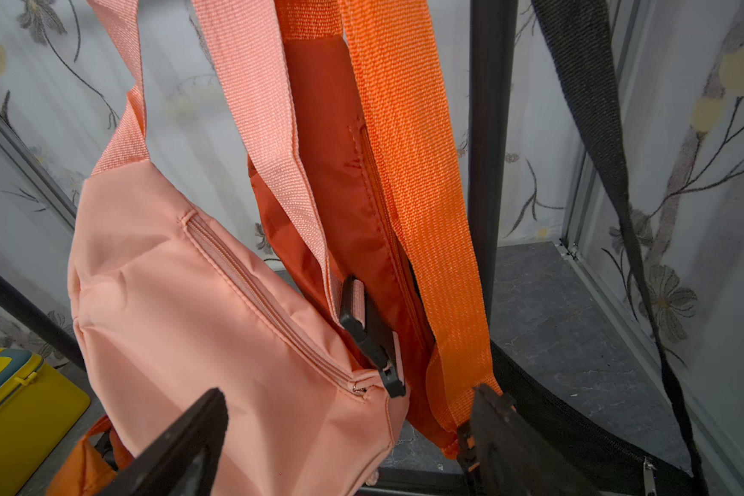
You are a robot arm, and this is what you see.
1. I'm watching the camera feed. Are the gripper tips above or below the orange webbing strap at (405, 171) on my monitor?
below
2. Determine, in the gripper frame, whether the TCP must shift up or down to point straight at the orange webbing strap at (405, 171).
up
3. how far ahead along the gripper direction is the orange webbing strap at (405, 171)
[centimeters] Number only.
5.8
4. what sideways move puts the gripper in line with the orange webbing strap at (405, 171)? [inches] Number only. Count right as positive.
+1.0
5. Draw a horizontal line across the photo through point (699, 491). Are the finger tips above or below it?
above
